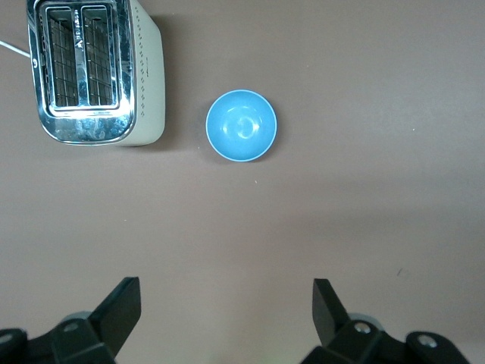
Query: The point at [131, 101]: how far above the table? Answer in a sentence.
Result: Relative to the table, the height of the point at [131, 101] is 169 mm.
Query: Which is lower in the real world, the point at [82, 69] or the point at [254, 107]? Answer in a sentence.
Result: Of the point at [82, 69] and the point at [254, 107], the point at [254, 107] is lower.
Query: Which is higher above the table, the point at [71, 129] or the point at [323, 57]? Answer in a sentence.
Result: The one that's higher is the point at [71, 129].
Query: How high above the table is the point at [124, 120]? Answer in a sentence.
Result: The point at [124, 120] is 171 mm above the table.
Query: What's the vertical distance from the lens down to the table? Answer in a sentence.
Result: The camera is 618 mm above the table.
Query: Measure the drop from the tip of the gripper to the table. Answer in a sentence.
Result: The tool tip's height over the table is 463 mm.
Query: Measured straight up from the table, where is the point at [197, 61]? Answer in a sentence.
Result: Measured up from the table, the point at [197, 61] is at 0 mm.
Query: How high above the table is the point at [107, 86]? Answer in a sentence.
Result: The point at [107, 86] is 141 mm above the table.
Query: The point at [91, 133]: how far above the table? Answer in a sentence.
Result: The point at [91, 133] is 171 mm above the table.
